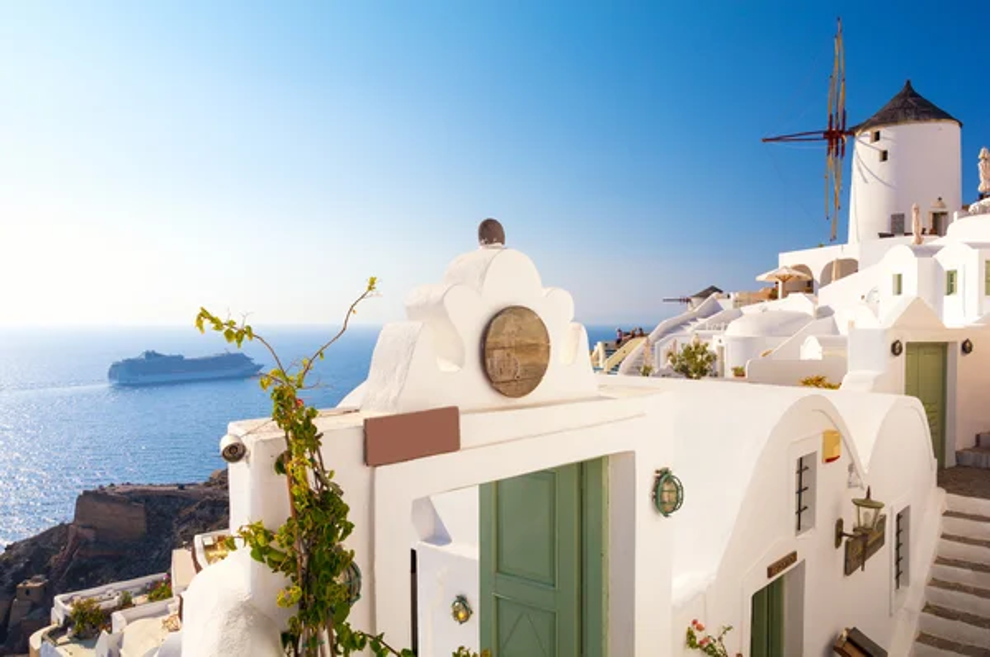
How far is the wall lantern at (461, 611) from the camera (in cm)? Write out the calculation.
Opposite edges: (461, 594), (461, 624)
Real span ≈ 27.7 cm
Span in pixels = 624 - 594 = 30 px
Focal length ≈ 660 px
Depth = focal length · real span / span in pixels = 660 · 27.7 / 30 = 609.4 cm
